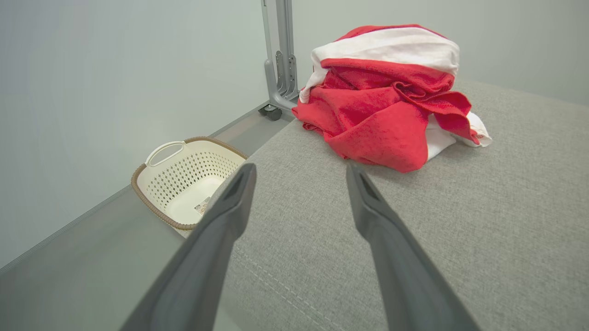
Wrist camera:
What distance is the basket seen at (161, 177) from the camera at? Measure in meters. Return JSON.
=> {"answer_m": 0.623}
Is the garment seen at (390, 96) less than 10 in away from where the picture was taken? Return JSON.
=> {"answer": true}
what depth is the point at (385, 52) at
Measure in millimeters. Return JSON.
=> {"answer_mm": 217}
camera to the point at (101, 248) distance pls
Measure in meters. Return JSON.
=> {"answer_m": 0.579}
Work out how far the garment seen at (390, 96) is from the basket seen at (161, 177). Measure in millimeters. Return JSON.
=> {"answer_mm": 631}
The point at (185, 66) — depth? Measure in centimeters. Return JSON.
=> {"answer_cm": 64.5}
